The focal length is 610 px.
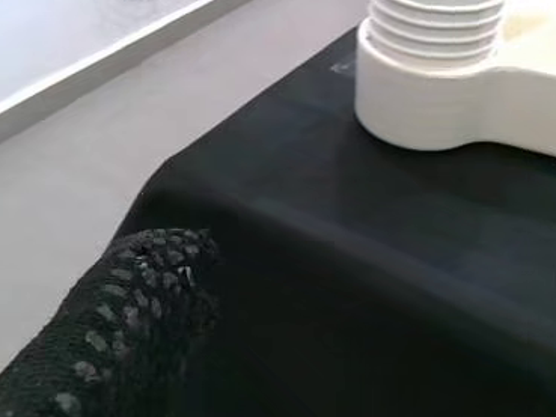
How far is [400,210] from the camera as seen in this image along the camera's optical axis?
0.714ft

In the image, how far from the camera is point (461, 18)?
0.205 metres

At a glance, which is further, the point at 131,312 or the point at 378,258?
the point at 378,258

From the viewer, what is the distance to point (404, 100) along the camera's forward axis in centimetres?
22.9

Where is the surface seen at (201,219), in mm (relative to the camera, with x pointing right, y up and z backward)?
(-28, -4, -232)

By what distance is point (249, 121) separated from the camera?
0.849ft

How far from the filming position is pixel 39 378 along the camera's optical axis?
64 millimetres

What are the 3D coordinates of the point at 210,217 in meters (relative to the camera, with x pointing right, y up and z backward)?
(-0.025, -0.003, -0.229)

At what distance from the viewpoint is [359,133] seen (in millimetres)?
250

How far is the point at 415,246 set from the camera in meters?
0.206

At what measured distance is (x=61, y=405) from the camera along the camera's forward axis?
62mm

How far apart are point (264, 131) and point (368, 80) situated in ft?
0.157

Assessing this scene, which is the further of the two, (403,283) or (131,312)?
(403,283)

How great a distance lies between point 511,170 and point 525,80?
0.116 feet

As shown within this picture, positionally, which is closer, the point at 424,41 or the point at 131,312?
the point at 131,312

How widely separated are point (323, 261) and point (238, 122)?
0.263 feet

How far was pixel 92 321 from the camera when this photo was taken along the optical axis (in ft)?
0.233

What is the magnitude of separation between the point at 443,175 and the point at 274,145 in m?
0.068

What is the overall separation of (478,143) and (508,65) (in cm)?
3.7

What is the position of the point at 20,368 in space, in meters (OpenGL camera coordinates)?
(-0.027, -0.017, -0.066)
